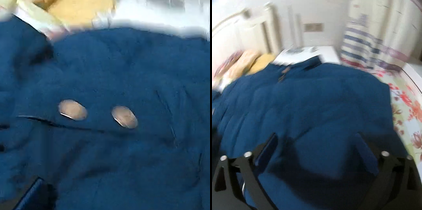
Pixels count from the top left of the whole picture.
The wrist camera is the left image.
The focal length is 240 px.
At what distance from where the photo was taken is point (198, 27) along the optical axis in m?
0.670

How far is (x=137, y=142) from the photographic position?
14.7 centimetres

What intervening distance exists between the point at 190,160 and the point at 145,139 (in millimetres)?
31

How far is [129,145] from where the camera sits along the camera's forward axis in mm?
146

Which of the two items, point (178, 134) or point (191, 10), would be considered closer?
point (178, 134)

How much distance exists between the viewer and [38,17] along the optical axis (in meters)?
0.287

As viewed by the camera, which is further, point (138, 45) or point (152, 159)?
point (138, 45)

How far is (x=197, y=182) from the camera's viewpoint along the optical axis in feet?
0.416

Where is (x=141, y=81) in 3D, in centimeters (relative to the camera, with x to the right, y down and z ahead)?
(2.8, -1.9, 18.7)

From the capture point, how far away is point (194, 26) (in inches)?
26.54

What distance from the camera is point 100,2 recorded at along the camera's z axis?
2.516 ft

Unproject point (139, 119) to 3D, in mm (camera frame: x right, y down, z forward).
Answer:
(23, 9, 160)

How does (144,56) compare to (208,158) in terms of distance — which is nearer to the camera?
(208,158)

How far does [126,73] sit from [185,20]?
61.1 centimetres

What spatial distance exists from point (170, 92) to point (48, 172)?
0.103 metres

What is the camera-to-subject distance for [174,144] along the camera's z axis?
0.483 feet

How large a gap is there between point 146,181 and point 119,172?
0.016 meters
